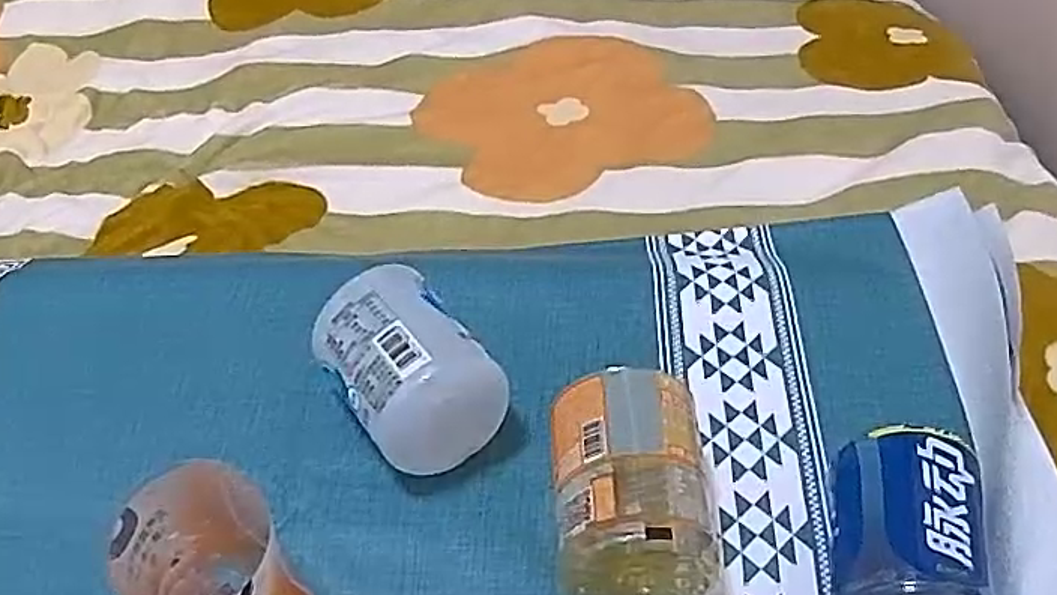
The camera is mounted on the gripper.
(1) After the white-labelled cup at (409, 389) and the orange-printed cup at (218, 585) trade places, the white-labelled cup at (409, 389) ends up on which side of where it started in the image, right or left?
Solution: left
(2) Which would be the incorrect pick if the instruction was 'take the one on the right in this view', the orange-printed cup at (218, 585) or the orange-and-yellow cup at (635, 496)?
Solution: the orange-printed cup
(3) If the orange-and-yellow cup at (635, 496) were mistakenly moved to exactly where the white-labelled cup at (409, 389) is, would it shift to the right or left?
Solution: left
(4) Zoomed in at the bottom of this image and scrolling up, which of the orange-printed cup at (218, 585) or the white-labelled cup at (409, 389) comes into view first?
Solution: the orange-printed cup
